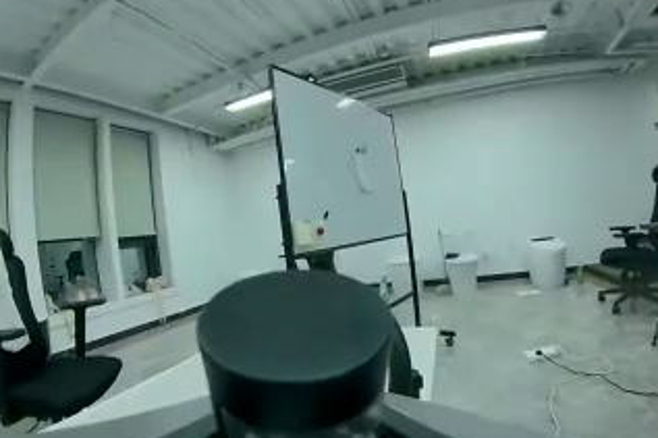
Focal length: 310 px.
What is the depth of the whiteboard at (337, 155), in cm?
171.5
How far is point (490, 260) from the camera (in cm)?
369.6
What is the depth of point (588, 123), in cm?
303.6
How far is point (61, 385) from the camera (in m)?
1.005
